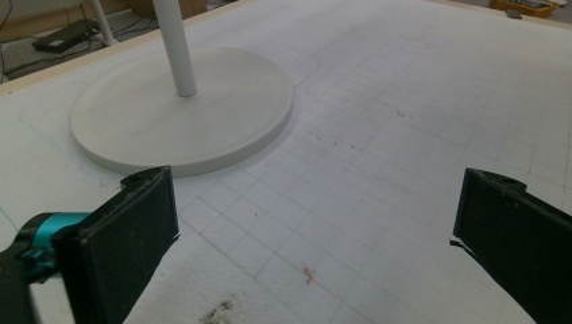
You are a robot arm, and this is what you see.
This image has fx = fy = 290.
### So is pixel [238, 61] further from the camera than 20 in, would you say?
no

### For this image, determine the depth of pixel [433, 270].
The depth is 17.5 cm.

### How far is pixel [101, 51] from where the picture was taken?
38.4 cm.

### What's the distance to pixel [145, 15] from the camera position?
I'd estimate 197.0 cm.

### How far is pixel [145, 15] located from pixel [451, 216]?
~231.0 cm

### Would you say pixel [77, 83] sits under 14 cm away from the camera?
no

